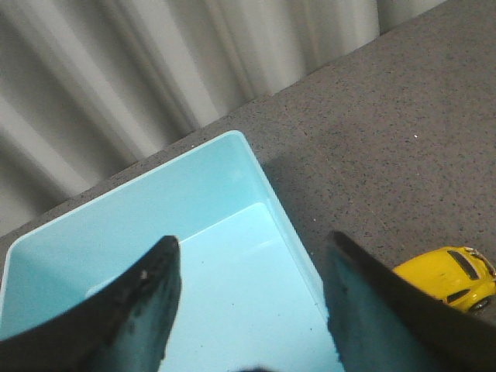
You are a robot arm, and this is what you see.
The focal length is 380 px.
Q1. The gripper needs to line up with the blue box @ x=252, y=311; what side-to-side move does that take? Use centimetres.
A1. 0.6 to the right

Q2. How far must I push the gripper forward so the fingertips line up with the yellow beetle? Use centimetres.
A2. 12.4

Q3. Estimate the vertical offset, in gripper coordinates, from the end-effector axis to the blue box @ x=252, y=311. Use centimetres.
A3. 15.9 down

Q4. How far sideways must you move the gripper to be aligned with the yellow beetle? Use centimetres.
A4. 14.6 to the right

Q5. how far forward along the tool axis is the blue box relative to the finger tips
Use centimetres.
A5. 17.1

